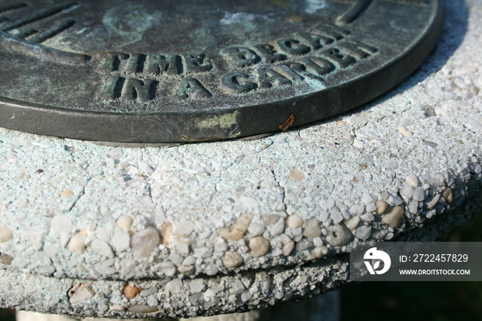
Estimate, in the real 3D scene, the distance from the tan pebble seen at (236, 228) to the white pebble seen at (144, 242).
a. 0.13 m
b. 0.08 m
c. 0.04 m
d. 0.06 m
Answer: c
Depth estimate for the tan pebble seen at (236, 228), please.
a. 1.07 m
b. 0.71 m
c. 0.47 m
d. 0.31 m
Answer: d
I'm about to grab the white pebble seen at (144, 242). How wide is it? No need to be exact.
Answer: 0.01 m
